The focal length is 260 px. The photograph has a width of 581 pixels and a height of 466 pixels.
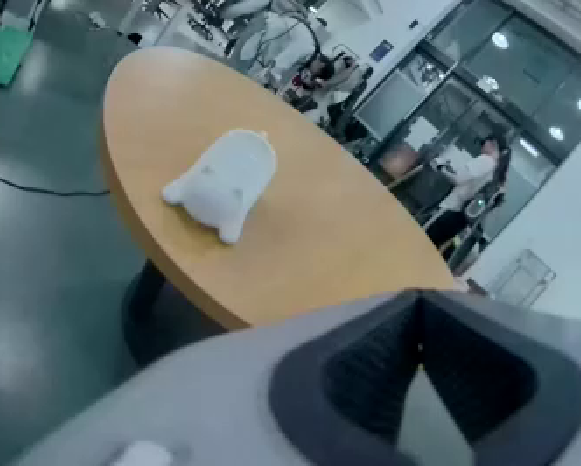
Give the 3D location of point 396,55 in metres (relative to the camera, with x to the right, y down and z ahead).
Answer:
(1.389, -2.608, 3.094)

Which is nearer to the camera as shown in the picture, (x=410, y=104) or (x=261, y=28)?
(x=261, y=28)

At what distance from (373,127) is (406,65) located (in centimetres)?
113.7

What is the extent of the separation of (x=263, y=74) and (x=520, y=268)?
3636 mm

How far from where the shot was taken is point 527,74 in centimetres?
220.4

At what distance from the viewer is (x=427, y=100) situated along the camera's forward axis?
10.426 feet

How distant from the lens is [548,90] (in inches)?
81.24

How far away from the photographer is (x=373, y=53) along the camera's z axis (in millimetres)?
3290

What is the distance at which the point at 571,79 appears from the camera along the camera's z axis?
5.898 ft

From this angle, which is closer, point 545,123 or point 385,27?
point 545,123

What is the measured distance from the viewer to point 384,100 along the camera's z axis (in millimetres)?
3523

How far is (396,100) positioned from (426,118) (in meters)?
0.55

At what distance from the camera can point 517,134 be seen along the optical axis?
8.199 feet

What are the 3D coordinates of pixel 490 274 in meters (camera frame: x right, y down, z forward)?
(2.505, 0.694, 2.848)

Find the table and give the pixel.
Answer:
(328,242)

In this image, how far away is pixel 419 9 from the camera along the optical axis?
2753 millimetres

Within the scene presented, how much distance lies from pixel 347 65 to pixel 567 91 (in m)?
3.34
